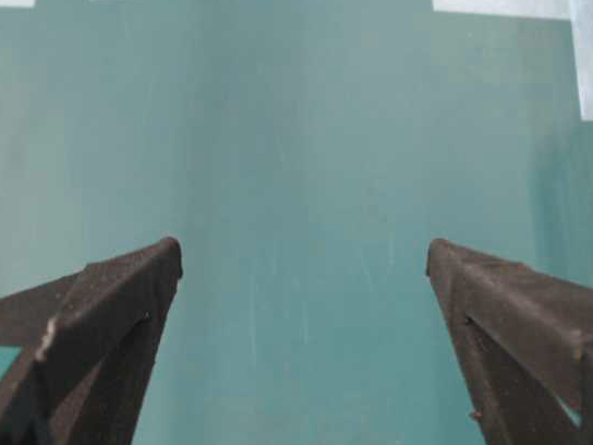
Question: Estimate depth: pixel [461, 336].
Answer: 0.144 m

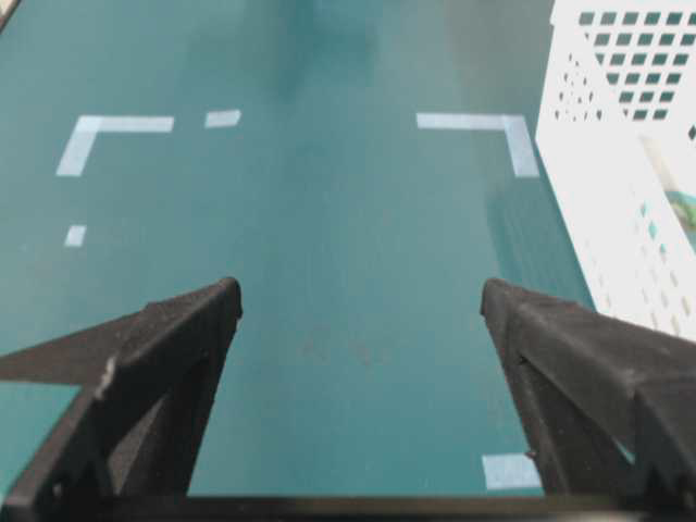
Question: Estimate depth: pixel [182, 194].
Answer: 0.497 m

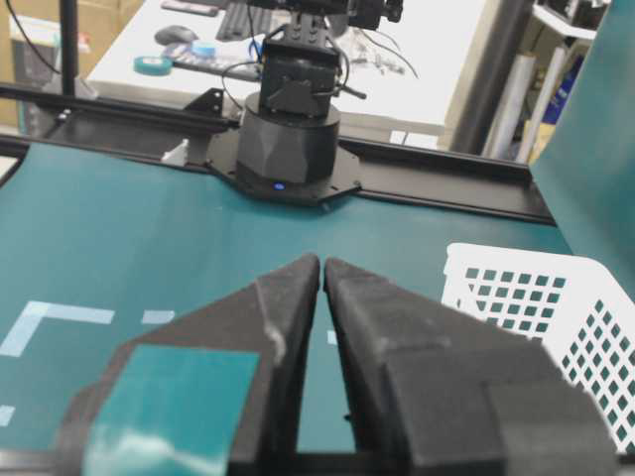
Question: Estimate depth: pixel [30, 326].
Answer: 0.534 m

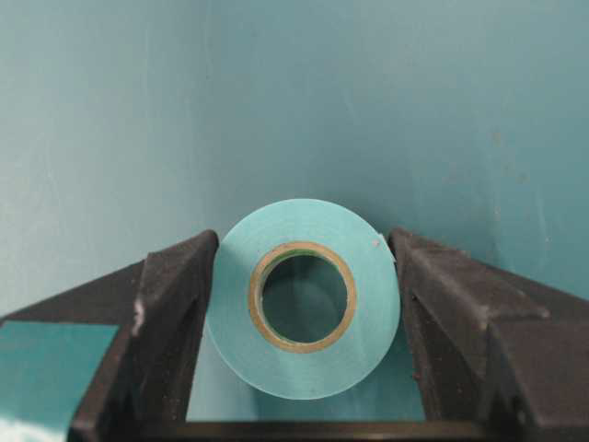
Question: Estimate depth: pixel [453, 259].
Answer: 0.127 m

